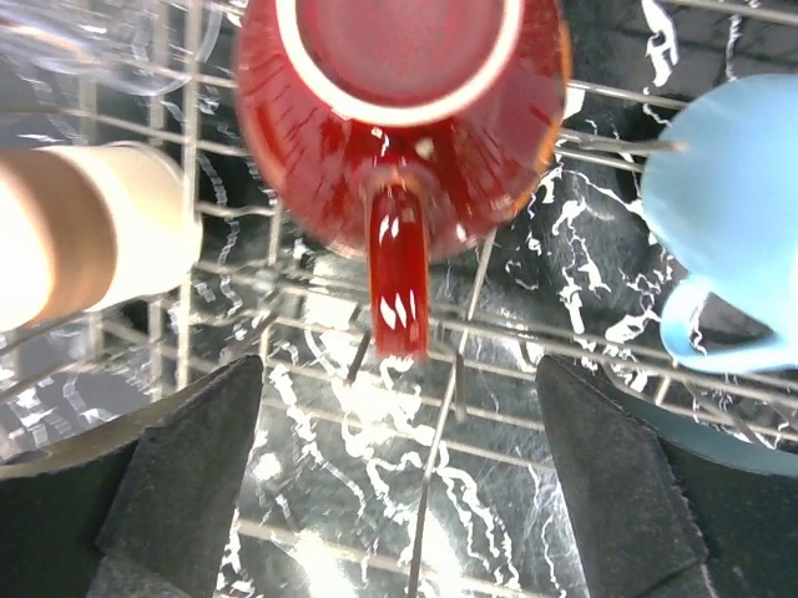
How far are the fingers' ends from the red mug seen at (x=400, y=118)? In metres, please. 0.071 m
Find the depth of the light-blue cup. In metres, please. 0.162 m
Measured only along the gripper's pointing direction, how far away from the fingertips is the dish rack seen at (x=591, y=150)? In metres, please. 0.144 m
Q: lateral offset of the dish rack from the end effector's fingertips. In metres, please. Right 0.101 m
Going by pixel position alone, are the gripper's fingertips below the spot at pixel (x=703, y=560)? No
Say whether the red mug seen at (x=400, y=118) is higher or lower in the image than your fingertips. Higher
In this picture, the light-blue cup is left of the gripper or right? Right
